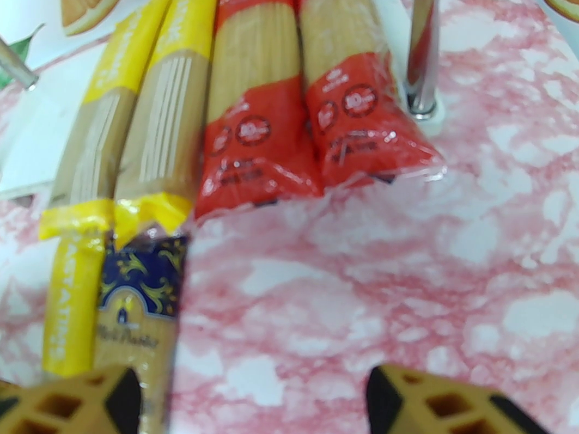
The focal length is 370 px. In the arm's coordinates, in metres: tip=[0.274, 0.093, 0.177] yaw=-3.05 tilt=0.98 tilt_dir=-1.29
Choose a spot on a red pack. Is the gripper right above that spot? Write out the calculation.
Red pack: at (363, 131)
Spot straight below the gripper: (325, 383)
Error right in the image ≈ 0.044 m
Error up in the image ≈ 0.125 m
Image right, in the arm's axes = (cos(yaw), sin(yaw)) = (cos(-3.05), sin(-3.05)) = (-0.996, -0.091)
Image up, in the arm's axes = (-sin(yaw), cos(yaw)) = (0.091, -0.996)
Move = error right × image right + error up × image up = 0.044 × (-0.996, -0.091) + 0.125 × (0.091, -0.996) = (-0.032, -0.129) m
Goal = tip + move = (0.274, 0.093) + (-0.032, -0.129) = (0.242, -0.036) m
Distance to move = √((-0.032)² + (-0.129)²) = 0.133 m
Lined up (within 0.02 m)? 0.133 ≥ 0.02, so no
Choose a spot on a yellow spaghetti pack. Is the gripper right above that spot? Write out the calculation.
Yellow spaghetti pack: at (159, 164)
Spot straight below the gripper: (325, 383)
Error right in the image ≈ -0.083 m
Error up in the image ≈ 0.134 m
Image right, in the arm's axes = (cos(yaw), sin(yaw)) = (cos(-3.05), sin(-3.05)) = (-0.996, -0.091)
Image up, in the arm's axes = (-sin(yaw), cos(yaw)) = (0.091, -0.996)
Move = error right × image right + error up × image up = -0.083 × (-0.996, -0.091) + 0.134 × (0.091, -0.996) = (0.095, -0.126) m
Goal = tip + move = (0.274, 0.093) + (0.095, -0.126) = (0.369, -0.033) m
Distance to move = √(0.095² + (-0.126)²) = 0.158 m
Lined up (within 0.02 m)? 0.158 ≥ 0.02, so no
